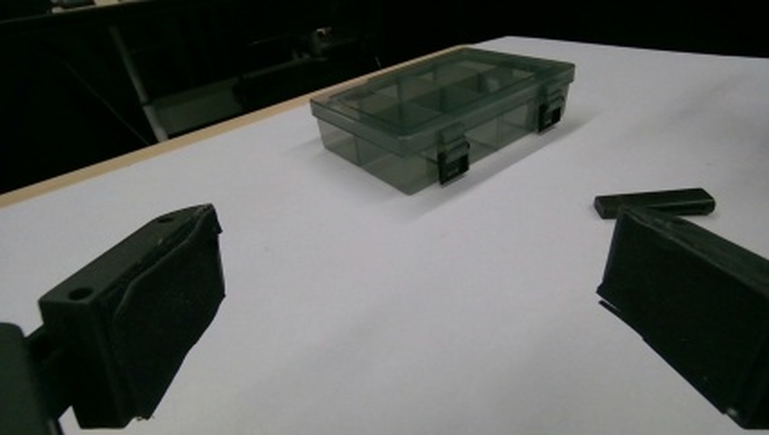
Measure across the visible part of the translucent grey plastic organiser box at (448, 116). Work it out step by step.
Actual span ≈ 21.5 cm
Edge pixels: (337, 154), (573, 75)
Span in the image = sqrt((573 - 337)^2 + (154 - 75)^2) = 249 px
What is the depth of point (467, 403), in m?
0.156
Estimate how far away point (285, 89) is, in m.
1.303
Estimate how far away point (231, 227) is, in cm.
27.7
